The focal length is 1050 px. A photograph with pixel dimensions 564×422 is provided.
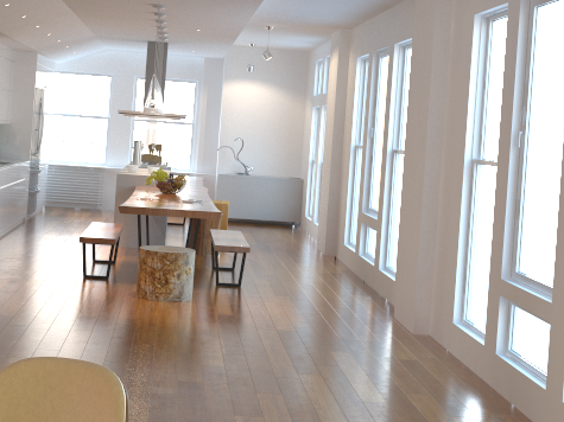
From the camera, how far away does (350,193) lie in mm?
11973

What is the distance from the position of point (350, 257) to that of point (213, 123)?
5.83 m

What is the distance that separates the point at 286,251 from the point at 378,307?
12.3 ft

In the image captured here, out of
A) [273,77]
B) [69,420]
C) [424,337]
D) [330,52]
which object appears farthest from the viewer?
[273,77]

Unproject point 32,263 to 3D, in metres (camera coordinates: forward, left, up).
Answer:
(10.15, 2.40, -0.50)

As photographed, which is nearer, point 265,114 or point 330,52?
point 330,52

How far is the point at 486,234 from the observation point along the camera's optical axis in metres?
6.93

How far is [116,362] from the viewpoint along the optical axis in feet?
20.8

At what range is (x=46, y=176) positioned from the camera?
52.6 feet

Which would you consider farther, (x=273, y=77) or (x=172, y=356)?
(x=273, y=77)

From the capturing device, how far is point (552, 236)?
5734mm

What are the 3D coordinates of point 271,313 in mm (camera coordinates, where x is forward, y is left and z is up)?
(8375, 85, -803)

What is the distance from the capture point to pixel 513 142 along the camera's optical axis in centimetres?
627

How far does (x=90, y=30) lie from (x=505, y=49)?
7.53 metres

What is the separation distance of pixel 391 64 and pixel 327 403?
193 inches

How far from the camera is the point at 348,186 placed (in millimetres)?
11965

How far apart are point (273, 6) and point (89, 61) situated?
662cm

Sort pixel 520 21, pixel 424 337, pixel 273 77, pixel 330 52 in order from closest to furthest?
pixel 520 21 < pixel 424 337 < pixel 330 52 < pixel 273 77

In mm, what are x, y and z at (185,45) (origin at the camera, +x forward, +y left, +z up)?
(14330, 1323, 2276)

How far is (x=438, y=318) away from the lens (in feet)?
25.3

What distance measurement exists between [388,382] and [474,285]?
3.80ft

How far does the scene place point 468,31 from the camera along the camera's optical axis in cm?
731

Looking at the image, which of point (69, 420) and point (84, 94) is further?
point (84, 94)
